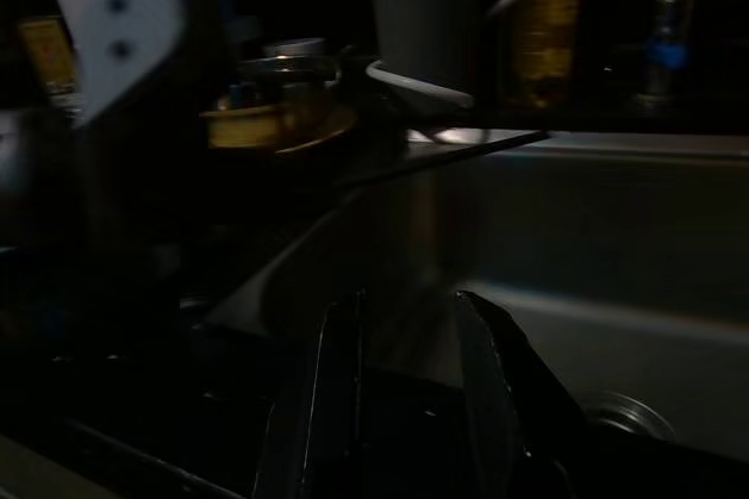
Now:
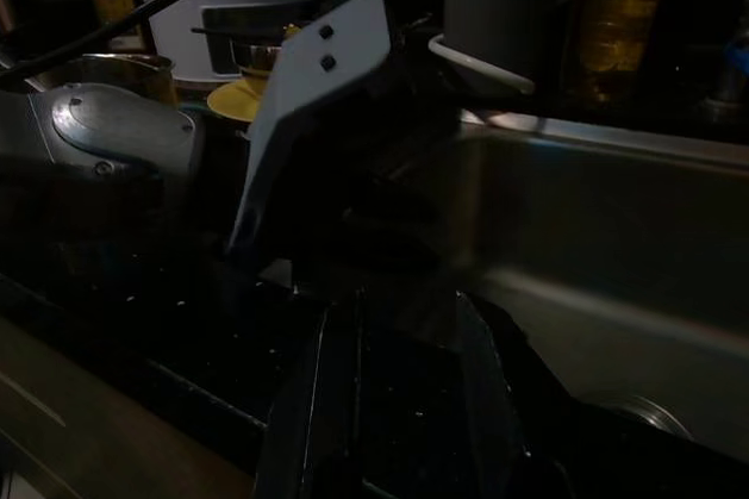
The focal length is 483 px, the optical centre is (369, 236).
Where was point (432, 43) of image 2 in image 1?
[370, 68]
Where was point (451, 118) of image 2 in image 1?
[399, 139]
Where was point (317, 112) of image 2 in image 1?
moved
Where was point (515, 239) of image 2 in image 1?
[476, 252]
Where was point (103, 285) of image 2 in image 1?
[29, 346]
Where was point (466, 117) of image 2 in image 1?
[413, 137]
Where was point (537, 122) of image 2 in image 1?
[482, 133]
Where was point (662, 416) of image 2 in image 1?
[642, 411]
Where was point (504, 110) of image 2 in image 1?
[448, 125]
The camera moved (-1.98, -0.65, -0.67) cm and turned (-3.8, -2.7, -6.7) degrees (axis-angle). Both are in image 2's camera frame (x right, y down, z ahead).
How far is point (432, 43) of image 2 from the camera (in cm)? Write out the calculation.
In image 1: (370, 68)
Lens distortion: small
Without the rotation = (370, 68) rotated by (3.8, 2.7, 6.7) degrees = (415, 34)
Shift in x = 415 - 432 = -17 px
Pixels from centre = 415 - 369 = 46 px
Depth = (focal length × move right - pixels from centre × move ahead) / shift = (483 × (-1.98) - 46 × (-0.67)) / (-17) = (-956.34 - (-30.82)) / (-17) = -925.52 / (-17) = 54.4 cm
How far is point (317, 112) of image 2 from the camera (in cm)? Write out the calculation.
In image 1: it moved, so can't triangulate
Depth ≈ 15.2 cm
